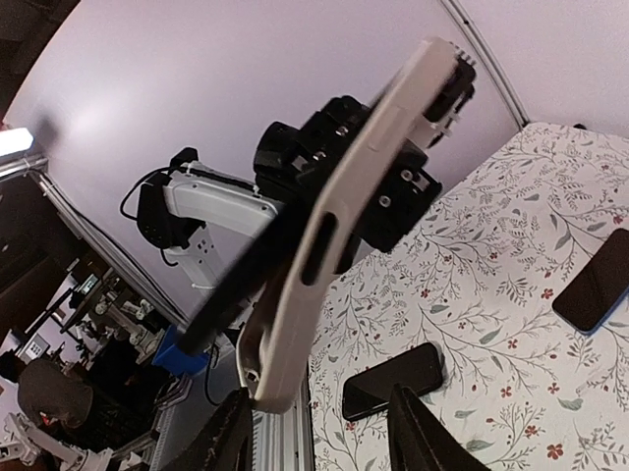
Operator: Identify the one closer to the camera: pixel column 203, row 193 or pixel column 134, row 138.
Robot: Pixel column 203, row 193.
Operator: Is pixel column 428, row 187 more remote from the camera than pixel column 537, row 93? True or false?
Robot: False.
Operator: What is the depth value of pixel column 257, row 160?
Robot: About 11.8 inches.
